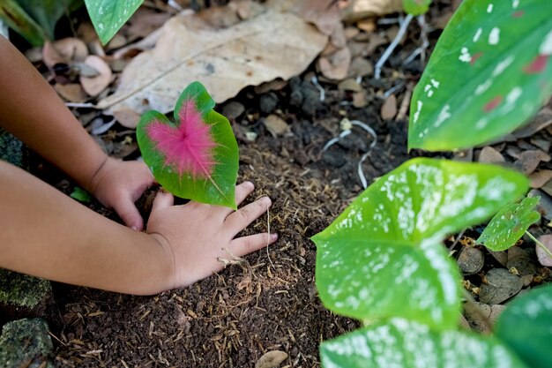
- the small stick @ <268, 236> major axis length (millimeters): 54
- true distance the pink and green leaf @ <191, 149> to the thin white root @ <392, 46> (millimeters): 356
- Distance (the green leaf @ <407, 241>, the small stick @ <268, 236>) (millimeters): 195
- the dry brown leaf @ <216, 60> width (real) (millimeters): 96
- gripper opening for the pink and green leaf @ <191, 149> (millimeters): 77
